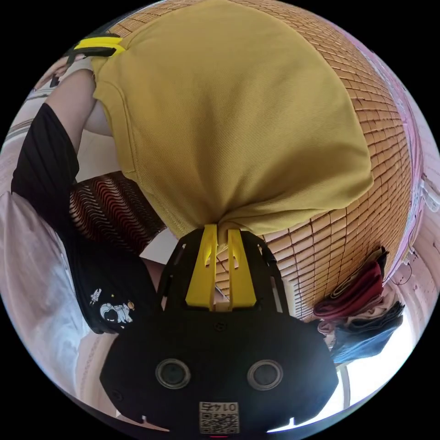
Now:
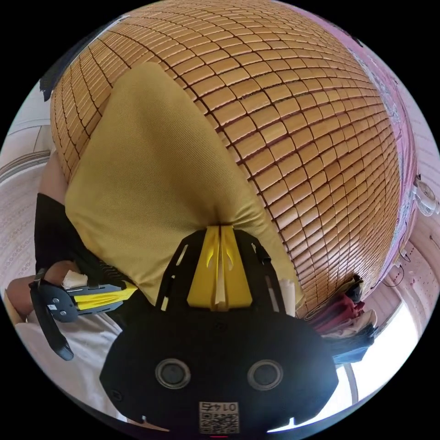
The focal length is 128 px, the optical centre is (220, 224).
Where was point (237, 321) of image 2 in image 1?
on the gripper
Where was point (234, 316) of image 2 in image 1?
on the gripper
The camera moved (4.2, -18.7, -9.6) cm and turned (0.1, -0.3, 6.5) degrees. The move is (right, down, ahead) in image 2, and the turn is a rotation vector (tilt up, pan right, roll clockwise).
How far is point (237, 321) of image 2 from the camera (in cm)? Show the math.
Same point in image 1: it moves with the camera, so can't triangulate
Estimated depth ≈ 4.6 cm
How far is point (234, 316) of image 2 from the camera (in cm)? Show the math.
Same point in image 1: it moves with the camera, so can't triangulate
Estimated depth ≈ 4.8 cm
